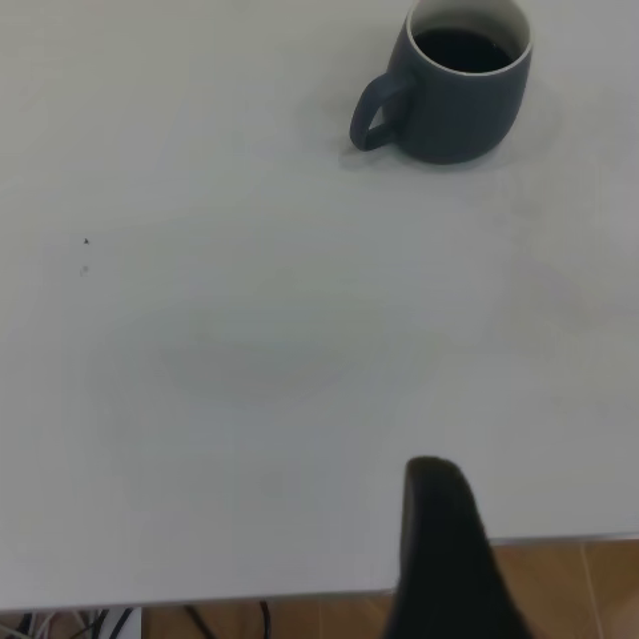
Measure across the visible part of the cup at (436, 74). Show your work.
Physical size ≈ 8.8 cm
Opposite edges: (388, 65), (523, 92)
Size in the image = √((523 − 388)² + (92 − 65)²) = 138 px
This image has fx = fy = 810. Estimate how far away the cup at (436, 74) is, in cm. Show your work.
Depth = focal length × physical size / size in the image = 810 × 8.8 / 138 = 51.7 cm
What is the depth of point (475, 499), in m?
0.465
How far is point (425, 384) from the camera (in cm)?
50.2
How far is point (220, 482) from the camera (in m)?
0.476
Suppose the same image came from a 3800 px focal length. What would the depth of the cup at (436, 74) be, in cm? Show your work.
Depth = focal length × physical size / size in the image = 3800 × 8.8 / 138 = 242.3 cm
